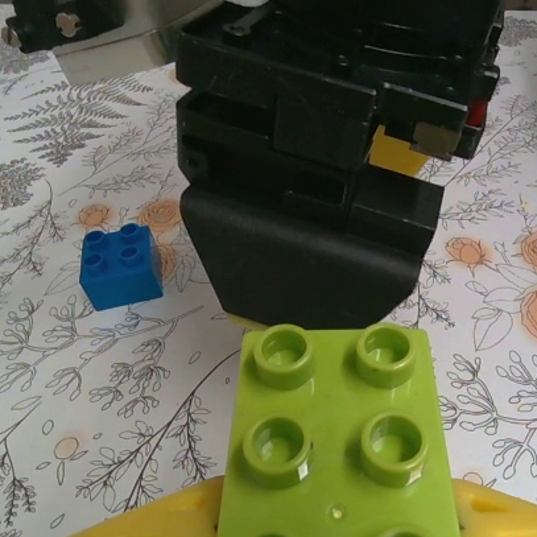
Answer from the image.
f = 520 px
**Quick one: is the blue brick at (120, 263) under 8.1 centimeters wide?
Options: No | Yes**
Yes

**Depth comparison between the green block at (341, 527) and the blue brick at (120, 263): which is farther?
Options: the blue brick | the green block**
the blue brick

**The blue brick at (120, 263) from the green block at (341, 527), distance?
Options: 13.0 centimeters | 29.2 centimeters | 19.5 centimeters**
19.5 centimeters

